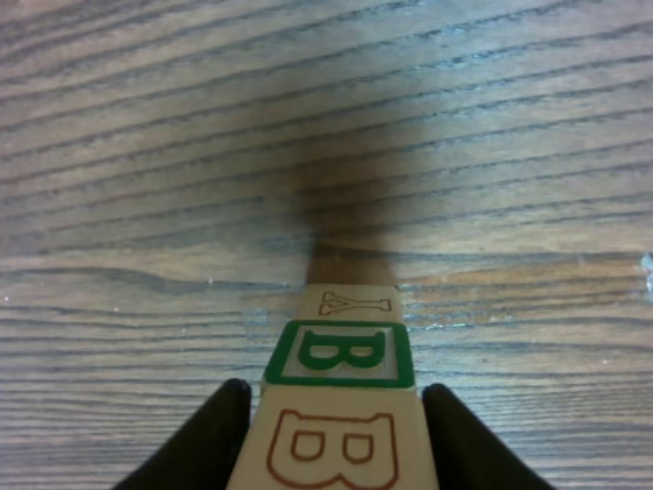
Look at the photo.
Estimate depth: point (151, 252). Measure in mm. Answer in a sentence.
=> The estimated depth of point (151, 252) from the camera is 144 millimetres.
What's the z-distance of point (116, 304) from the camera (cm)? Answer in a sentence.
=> The distance between the lens and point (116, 304) is 15.0 centimetres.
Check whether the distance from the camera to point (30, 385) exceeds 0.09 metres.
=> Yep
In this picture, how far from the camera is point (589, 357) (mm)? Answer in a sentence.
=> In this image, the depth of point (589, 357) is roughly 140 millimetres.
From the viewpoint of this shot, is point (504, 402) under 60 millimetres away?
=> Nope
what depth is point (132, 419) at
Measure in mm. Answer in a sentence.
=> Point (132, 419) appears at a camera distance of 161 millimetres.
